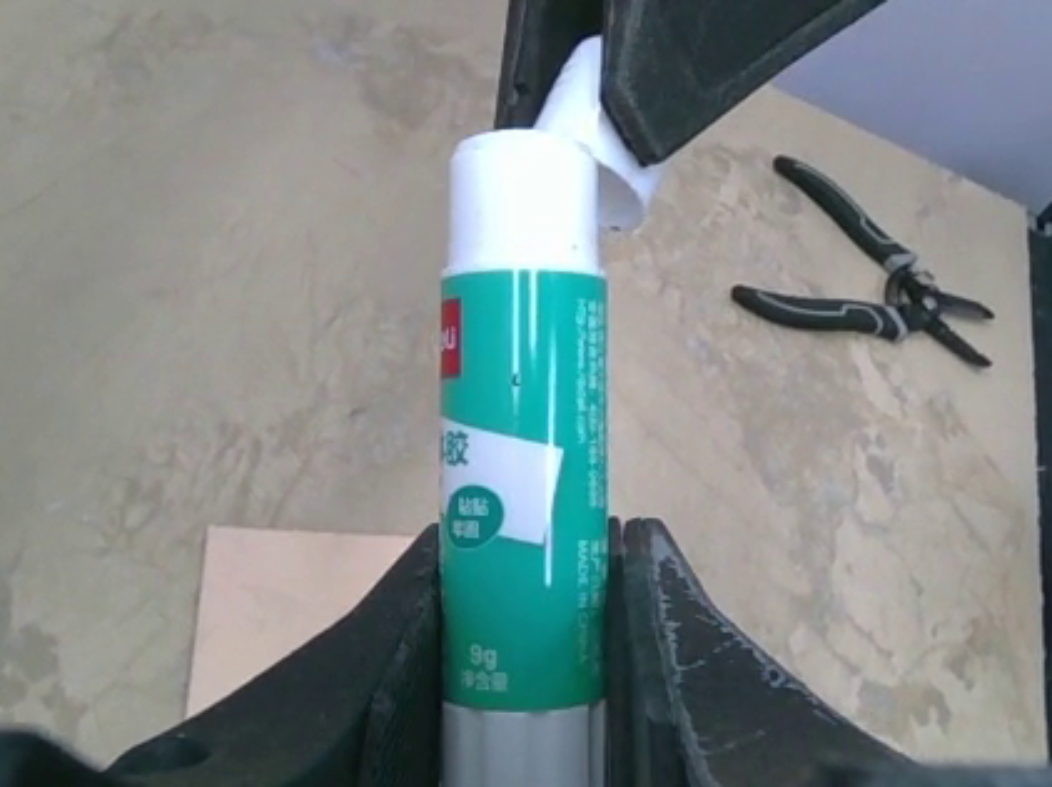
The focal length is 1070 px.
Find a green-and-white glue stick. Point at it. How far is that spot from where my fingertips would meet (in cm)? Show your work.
Where the fingertips would meet: pixel (551, 539), depth: about 14.8 cm
Green-and-white glue stick: pixel (524, 290), depth: about 11.6 cm
Ahead = object depth - fingertip depth = 11.6 - 14.8 = -3.2 cm
Right of the fingertips: about -0.1 cm
Down from the fingertips: about -3.2 cm
Total distance = sqrt(ahead^2 + right^2 + down^2) = sqrt((-3.2)^2 + (-0.1)^2 + (-3.2)^2) = 4.5 cm
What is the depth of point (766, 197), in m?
0.651
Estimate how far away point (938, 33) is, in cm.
71.5
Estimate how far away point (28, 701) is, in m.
0.357
